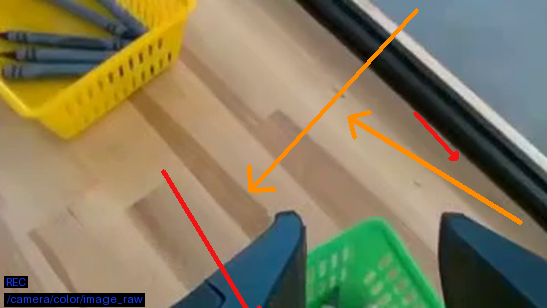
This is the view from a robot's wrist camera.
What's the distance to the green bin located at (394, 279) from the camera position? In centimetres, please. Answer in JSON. {"value_cm": 26.2}
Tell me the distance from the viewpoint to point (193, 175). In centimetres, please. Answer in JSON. {"value_cm": 32.6}
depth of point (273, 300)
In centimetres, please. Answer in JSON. {"value_cm": 7.1}
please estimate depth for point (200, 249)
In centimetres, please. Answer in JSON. {"value_cm": 30.6}
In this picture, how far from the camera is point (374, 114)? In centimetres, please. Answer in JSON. {"value_cm": 35.0}
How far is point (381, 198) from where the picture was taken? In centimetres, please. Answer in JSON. {"value_cm": 32.3}
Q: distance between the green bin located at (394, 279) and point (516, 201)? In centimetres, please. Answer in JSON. {"value_cm": 11.6}
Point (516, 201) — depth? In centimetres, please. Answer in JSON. {"value_cm": 32.3}
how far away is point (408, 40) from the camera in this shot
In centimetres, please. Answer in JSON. {"value_cm": 36.6}
